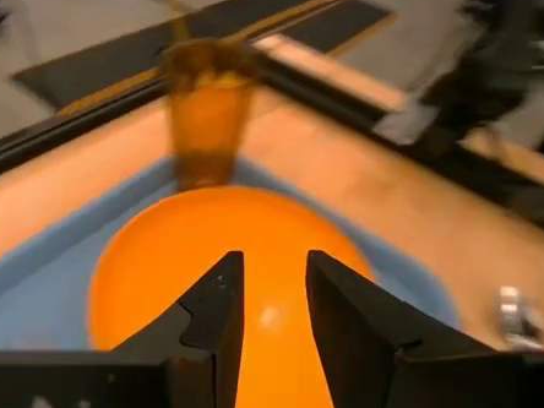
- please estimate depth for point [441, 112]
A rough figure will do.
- 0.54 metres
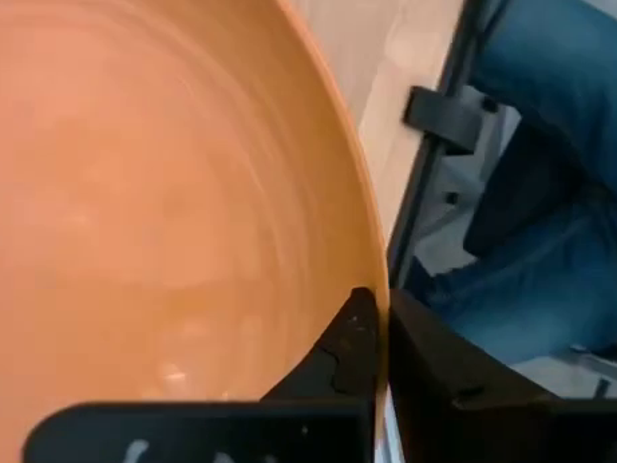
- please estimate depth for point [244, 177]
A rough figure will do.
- 0.14 metres
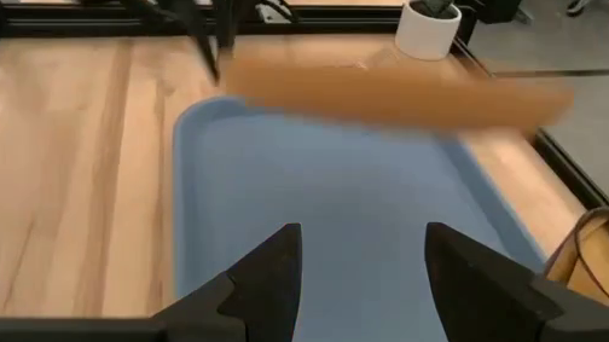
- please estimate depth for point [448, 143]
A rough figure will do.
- 0.49 metres
